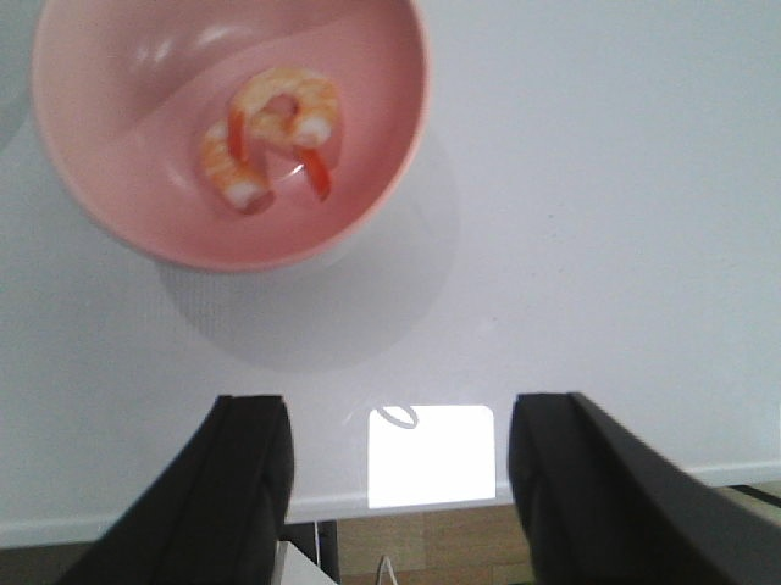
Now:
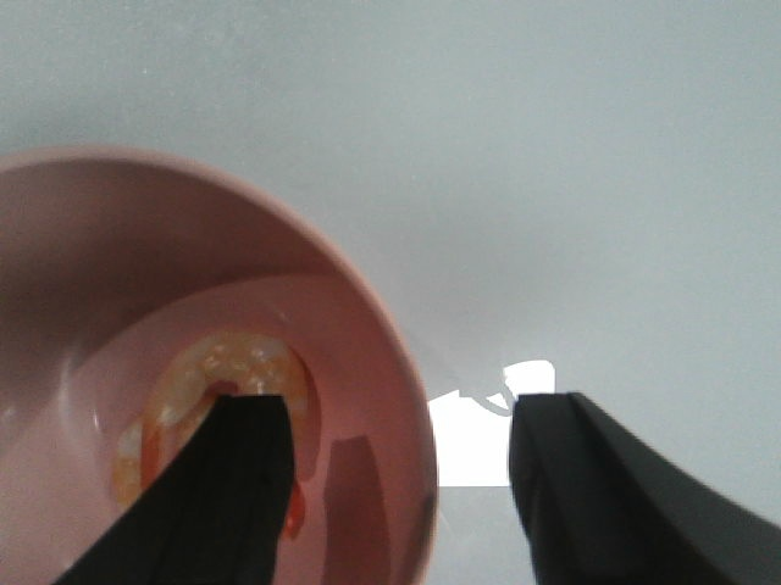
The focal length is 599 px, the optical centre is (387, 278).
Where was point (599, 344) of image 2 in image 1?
[523, 115]
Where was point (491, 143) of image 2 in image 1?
out of view
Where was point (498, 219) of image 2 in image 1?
[460, 32]
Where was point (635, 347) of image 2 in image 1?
[545, 118]
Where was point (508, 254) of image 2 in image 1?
[466, 53]
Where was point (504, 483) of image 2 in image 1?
[463, 203]
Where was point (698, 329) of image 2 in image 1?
[584, 109]
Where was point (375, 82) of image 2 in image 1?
out of view
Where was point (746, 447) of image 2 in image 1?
[617, 186]
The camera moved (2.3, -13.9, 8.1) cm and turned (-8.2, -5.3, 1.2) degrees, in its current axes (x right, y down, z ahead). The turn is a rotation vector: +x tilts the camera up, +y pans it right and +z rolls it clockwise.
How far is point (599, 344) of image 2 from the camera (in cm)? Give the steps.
In image 1: (523, 115)
Lens distortion: small
Corrected for the turn = (523, 115) rotated by (8.2, 5.3, -1.2) degrees = (587, 9)
Shift in y = 9 - 344 = -335 px
Pixels from centre = 9 - 278 = -269 px
Depth = (focal length * move down - pixels from centre * move ahead) / shift = (599 * (-13.9) - (-269) * 8.1) / (-335) = (-8326.1 - (-2178.9)) / (-335) = -6147.2 / (-335) = 18.3 cm
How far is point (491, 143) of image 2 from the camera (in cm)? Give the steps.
In image 1: out of view, so can't triangulate
Depth by eye: about 17.8 cm
